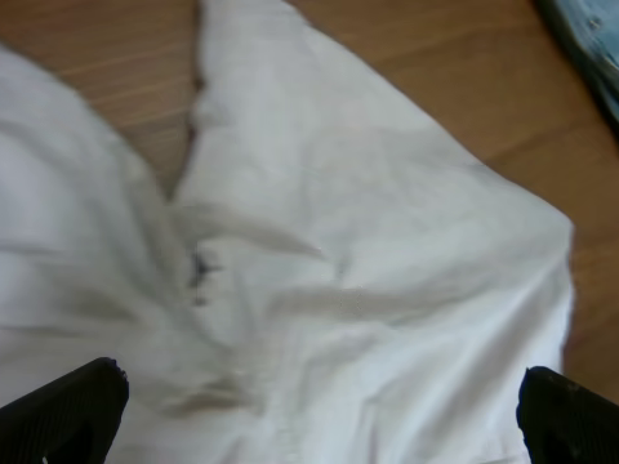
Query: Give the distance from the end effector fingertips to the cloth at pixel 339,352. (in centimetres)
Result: 24.6 cm.
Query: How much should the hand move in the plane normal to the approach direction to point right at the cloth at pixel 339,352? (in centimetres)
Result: Right by 1.4 cm, then down by 16.0 cm.
